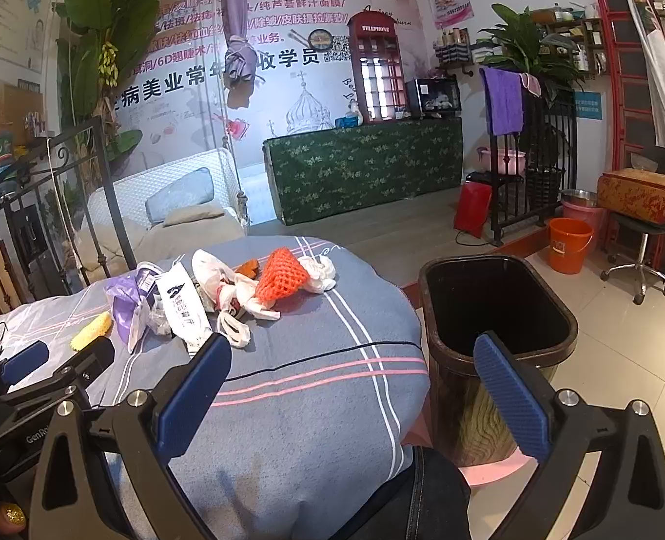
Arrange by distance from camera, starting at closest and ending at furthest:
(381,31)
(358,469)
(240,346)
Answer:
(358,469) < (240,346) < (381,31)

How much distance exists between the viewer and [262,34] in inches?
81.12

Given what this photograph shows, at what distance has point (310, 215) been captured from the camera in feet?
8.014

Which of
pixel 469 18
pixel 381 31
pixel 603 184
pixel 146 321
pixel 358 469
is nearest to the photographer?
pixel 358 469

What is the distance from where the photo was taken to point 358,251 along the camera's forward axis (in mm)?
1753

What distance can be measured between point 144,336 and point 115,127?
2.596 meters

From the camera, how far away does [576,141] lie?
1478 millimetres

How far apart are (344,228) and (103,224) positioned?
172.5 cm

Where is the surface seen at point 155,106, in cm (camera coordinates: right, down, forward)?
(-160.8, -139.7, 203.0)

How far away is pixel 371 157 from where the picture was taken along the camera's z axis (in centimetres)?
240.3

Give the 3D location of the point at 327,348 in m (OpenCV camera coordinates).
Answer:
(-0.005, 0.081, 0.306)

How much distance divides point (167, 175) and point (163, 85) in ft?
3.584

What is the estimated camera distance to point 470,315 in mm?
563

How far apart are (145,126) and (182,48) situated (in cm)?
78.3

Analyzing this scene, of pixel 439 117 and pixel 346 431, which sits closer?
pixel 346 431

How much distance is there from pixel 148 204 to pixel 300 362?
1894 mm

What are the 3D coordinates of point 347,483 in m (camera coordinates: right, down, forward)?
(0.008, 0.173, 0.198)

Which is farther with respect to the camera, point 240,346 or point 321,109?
point 321,109

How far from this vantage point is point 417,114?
8.308 ft

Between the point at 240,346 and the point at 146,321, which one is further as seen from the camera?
the point at 146,321

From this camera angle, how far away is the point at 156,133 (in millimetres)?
2129

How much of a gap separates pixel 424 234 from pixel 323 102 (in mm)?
1649

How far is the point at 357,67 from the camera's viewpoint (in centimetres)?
240.2
